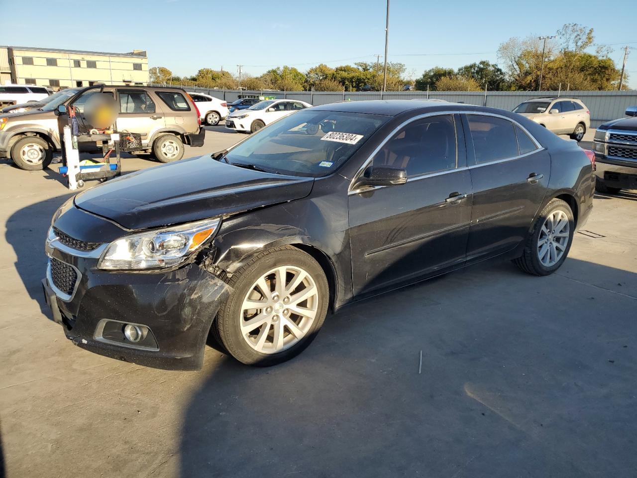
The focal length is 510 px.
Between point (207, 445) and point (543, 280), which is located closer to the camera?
point (207, 445)

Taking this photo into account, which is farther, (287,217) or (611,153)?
(611,153)

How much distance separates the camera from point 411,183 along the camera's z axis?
3.84 metres

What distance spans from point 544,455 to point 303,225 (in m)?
1.83

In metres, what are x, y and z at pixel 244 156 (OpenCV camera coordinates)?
(-0.63, -0.70, 4.32)

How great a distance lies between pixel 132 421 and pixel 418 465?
1.54 m

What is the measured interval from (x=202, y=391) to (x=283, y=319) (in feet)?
2.14

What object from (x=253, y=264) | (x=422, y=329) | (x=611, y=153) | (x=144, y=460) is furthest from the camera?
(x=611, y=153)

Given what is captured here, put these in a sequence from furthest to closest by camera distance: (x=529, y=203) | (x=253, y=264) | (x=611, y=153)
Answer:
(x=611, y=153) → (x=529, y=203) → (x=253, y=264)

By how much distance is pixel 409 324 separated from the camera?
3998 mm

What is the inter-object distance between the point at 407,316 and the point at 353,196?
121cm

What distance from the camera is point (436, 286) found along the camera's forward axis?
15.8 feet

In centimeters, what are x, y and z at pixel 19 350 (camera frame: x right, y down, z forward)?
(-206, 77, 350)

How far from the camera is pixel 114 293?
284cm

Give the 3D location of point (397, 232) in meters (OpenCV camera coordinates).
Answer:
(0.58, -0.05, 3.75)

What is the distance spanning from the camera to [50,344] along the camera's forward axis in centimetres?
359

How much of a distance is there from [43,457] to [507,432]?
237 centimetres

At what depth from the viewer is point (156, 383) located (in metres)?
3.16

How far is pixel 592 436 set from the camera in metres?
2.73

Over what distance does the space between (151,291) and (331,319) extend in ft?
5.47

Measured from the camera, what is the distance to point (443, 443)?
264cm

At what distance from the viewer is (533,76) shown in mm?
52844

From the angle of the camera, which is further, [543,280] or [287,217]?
[543,280]
